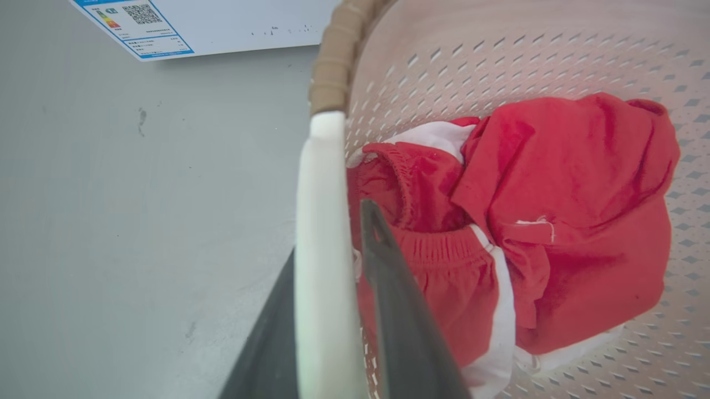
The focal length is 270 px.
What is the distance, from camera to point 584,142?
200mm

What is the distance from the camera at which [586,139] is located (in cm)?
19.9

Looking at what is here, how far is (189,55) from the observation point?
0.349 metres

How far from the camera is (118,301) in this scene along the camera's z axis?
30.8cm

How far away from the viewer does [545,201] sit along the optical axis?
0.657 ft

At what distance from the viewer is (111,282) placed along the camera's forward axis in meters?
0.308

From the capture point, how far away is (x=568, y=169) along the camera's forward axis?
0.203 meters

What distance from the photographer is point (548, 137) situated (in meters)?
0.199
